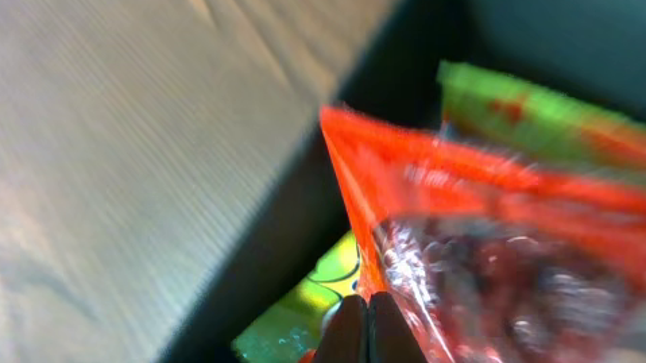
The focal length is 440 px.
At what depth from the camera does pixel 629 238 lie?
4.75 inches

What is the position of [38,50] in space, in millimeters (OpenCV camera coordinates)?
(-214, -99, 345)

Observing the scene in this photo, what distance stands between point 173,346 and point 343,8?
0.18 m

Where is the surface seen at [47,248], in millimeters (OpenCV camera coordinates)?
(-181, 44, 307)

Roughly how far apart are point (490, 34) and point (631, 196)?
0.08 meters

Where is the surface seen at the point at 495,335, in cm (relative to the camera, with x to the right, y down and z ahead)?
(4.8, 4.3, 12.0)

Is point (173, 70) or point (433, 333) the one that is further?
point (173, 70)

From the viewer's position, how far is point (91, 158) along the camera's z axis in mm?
301

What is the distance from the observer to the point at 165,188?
0.27 m

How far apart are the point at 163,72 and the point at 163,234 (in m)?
0.10

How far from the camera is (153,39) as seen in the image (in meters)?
0.29

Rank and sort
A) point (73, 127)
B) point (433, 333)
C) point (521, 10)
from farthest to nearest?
1. point (73, 127)
2. point (521, 10)
3. point (433, 333)

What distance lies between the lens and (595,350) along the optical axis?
0.13 metres

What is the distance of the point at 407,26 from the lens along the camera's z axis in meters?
0.15

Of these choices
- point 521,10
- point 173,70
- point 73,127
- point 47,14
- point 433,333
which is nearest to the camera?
point 433,333

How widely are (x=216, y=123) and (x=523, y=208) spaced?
0.19 metres

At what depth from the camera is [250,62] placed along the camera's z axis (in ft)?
0.83

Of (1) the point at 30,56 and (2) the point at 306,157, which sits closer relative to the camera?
(2) the point at 306,157

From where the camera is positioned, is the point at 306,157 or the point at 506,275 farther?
the point at 306,157

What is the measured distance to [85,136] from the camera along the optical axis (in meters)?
0.31

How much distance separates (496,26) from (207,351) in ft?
0.55

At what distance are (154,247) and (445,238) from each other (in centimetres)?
19.8

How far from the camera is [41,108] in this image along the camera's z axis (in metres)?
0.33
